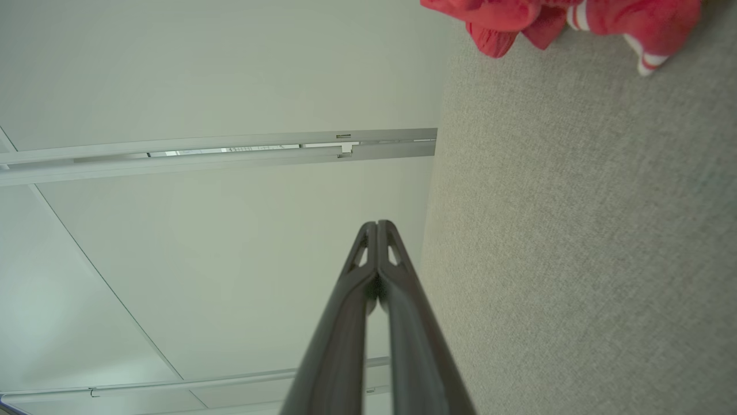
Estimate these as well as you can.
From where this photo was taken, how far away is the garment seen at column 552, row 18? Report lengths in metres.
approx. 0.140 m
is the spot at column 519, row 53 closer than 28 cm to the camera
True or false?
true
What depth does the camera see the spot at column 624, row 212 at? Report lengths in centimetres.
approx. 12.6 cm
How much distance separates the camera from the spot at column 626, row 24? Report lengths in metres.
approx. 0.101 m
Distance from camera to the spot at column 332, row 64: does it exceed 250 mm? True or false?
true
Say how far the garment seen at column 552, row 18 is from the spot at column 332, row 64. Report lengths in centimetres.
approx. 45.6 cm
